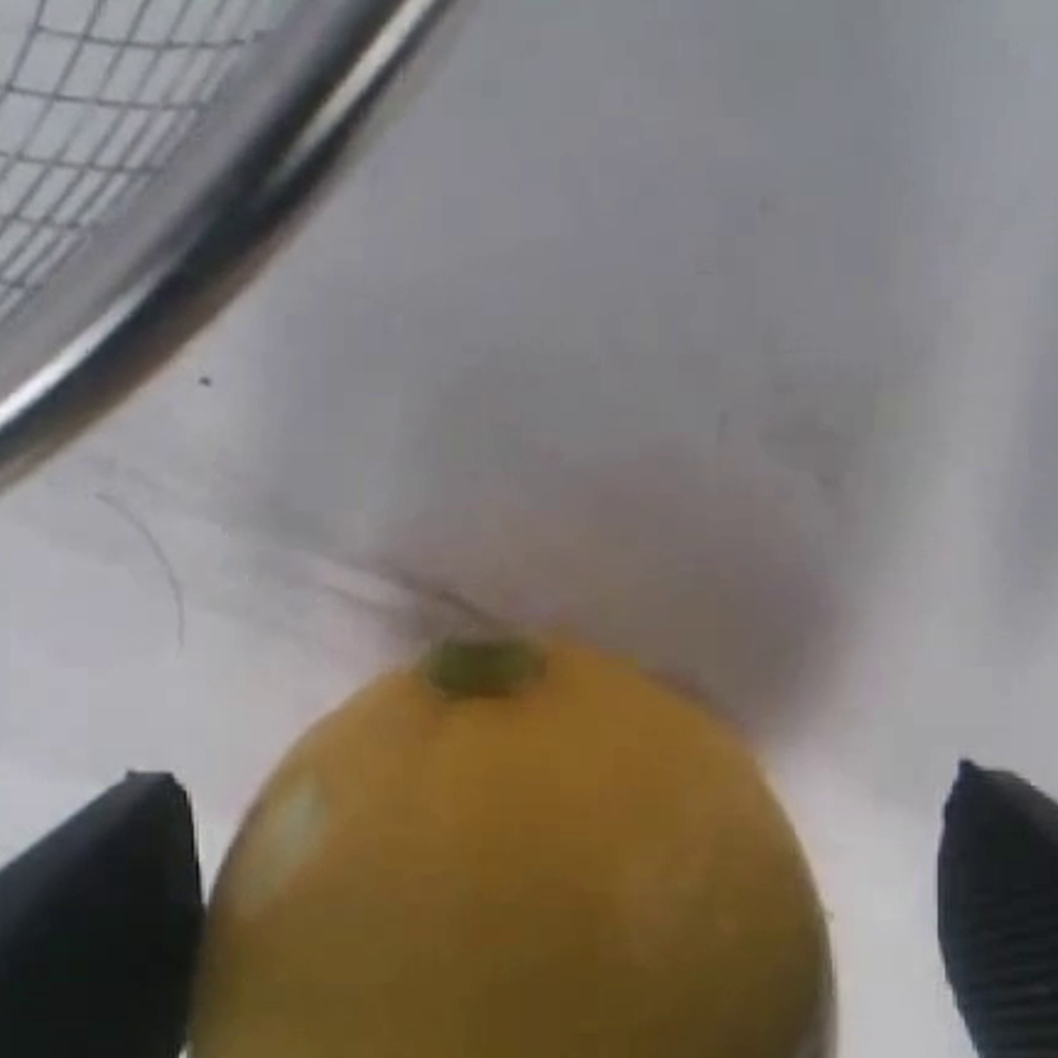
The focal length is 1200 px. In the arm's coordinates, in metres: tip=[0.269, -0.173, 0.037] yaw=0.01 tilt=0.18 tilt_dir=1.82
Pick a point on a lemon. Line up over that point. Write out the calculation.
Lemon: at (514, 911)
Where the gripper would land: (572, 857)
Error right in the picture: about -0.004 m
Error up in the picture: about 0.008 m (measured parallel to the ground, though from here the point appears below the landing spot)
Picture right, in the arm's axes = (cos(yaw), sin(yaw)) = (cos(0.01), sin(0.01)) = (1.000, 0.010)
Picture up, in the arm's axes = (-sin(yaw), cos(yaw)) = (-0.010, 1.000)
Move = error right * picture right + error up * picture up = -0.004 * (1.000, 0.010) + 0.008 * (-0.010, 1.000) = (-0.004, 0.008) m
Goal = tip + move = (0.269, -0.173) + (-0.004, 0.008) = (0.265, -0.165) m
Length of the move = sqrt((-0.004)^2 + 0.008^2) = 0.009 m
Lined up to begin with (within 0.02 m)? 0.009 < 0.02, so yes
